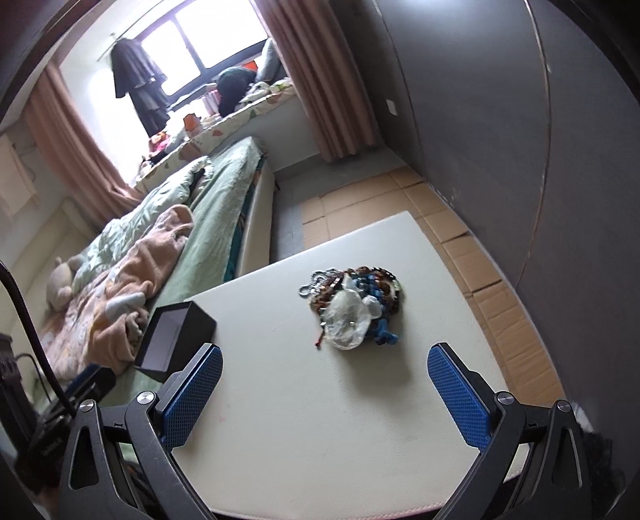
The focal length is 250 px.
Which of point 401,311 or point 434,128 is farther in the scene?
point 434,128

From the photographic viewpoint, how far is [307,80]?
111.8 cm

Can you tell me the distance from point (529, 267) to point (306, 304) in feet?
1.98

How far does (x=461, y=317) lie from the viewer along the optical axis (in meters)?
0.22

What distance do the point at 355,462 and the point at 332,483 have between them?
29 millimetres

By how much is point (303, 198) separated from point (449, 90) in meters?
1.06

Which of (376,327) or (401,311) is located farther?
(401,311)

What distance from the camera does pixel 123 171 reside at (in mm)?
1449

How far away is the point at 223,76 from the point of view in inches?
52.35

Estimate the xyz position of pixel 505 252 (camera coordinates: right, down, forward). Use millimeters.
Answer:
(559, -73, 606)

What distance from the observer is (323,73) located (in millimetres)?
1088

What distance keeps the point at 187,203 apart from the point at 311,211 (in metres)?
0.68

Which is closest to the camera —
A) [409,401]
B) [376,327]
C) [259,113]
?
[409,401]

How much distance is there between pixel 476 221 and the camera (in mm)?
739

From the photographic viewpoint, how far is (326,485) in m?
0.16

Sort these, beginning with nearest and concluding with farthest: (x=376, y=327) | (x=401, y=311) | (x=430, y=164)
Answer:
(x=376, y=327), (x=401, y=311), (x=430, y=164)

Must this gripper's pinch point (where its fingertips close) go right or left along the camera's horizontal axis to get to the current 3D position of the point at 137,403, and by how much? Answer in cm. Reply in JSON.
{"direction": "left", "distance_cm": 6.4}

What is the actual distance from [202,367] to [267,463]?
18.4cm

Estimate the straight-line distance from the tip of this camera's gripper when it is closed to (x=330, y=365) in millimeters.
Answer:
129

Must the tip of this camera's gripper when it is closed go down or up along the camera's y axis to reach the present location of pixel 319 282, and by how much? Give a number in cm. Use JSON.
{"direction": "up", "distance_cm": 2.8}

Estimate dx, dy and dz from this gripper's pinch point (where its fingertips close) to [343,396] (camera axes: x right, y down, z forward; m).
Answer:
(0.018, 0.079, 0.088)

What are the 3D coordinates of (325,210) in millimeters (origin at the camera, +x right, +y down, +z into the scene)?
(12, -341, 1259)

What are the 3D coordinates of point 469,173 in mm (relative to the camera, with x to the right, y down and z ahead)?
(477, -335, 651)

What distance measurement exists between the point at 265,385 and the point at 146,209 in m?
0.97

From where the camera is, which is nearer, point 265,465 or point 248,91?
point 265,465

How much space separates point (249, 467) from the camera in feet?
0.63

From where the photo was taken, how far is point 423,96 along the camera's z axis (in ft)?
2.24
